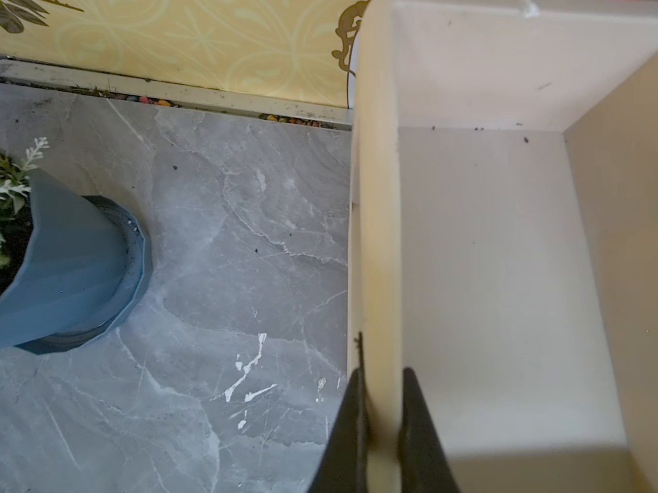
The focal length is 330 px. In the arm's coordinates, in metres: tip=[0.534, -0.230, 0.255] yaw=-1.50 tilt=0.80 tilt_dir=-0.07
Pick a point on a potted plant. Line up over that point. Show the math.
Potted plant: pixel (26, 259)
Spot straight below the gripper: (343, 338)
Gap right in the picture ~ -0.198 m
Gap up in the picture ~ 0.049 m
Picture right, in the arm's axes = (cos(yaw), sin(yaw)) = (cos(-1.50), sin(-1.50)) = (0.071, -0.997)
Picture up, in the arm's axes = (-sin(yaw), cos(yaw)) = (0.997, 0.071)
Move = gap right * picture right + gap up * picture up = -0.198 * (0.071, -0.997) + 0.049 * (0.997, 0.071) = (0.035, 0.201) m
Target = tip + move = (0.534, -0.230) + (0.035, 0.201) = (0.569, -0.029) m
Distance to move = sqrt(0.035**2 + 0.201**2) = 0.204 m
Lined up before the move (within 0.02 m)? 0.204 >= 0.02, so no
